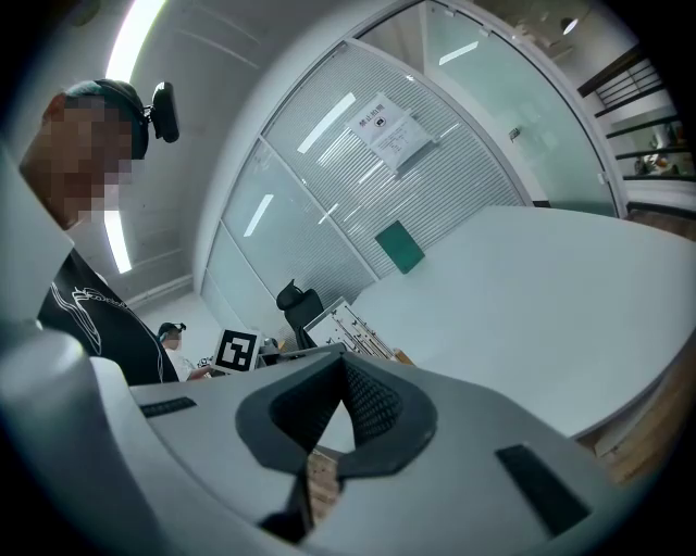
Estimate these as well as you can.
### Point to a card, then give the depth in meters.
[351, 323], 0.29m

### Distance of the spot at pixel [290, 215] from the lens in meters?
1.32

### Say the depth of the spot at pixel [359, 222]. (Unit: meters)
1.12

